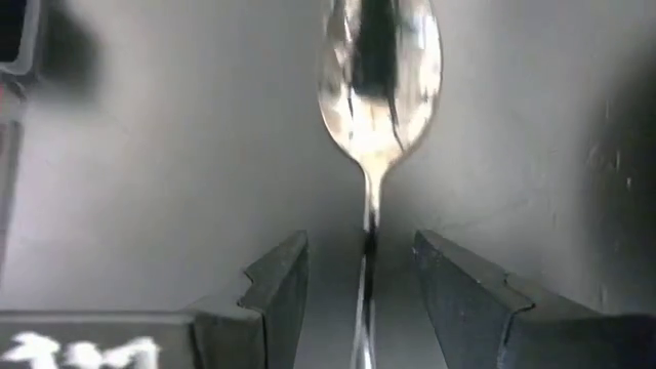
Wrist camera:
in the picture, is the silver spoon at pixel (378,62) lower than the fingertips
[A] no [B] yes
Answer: A
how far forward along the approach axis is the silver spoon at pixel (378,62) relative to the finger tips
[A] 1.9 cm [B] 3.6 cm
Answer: B
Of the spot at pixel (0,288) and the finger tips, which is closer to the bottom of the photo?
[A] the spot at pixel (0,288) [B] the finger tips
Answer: A
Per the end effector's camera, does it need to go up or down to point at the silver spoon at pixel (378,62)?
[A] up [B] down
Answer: A
